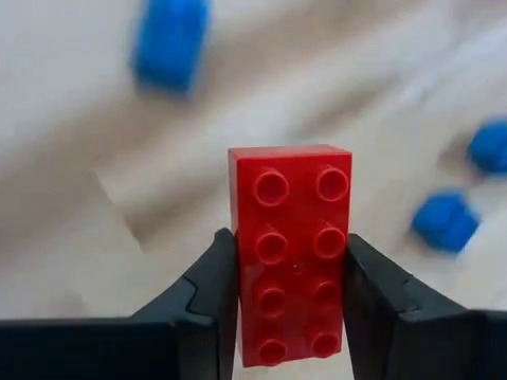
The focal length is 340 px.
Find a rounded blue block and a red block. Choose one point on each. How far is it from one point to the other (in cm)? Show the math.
Rounded blue block: at (445, 222), depth ≈ 23.4 cm
Red block: at (289, 180), depth ≈ 8.9 cm
Difference in the image plane ≈ 12.4 cm
Depth difference = 23.4 - 8.9 = 14.5 cm
Total distance = √(difference in the image plane² + depth difference²) = √(12.4² + 14.5²) = 19.1 cm
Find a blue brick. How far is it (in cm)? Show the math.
Location: (169, 41)
Edge pixels: (138, 33), (201, 48)
Size in the image = √((201 - 138)² + (48 - 33)²) = 65 px
True size ≈ 3.4 cm
Depth = focal length × true size / size in the image = 340 × 3.4 / 65 = 17.8 cm
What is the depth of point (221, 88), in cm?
21.1
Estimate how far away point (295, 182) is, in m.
0.09
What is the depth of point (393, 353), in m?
0.07
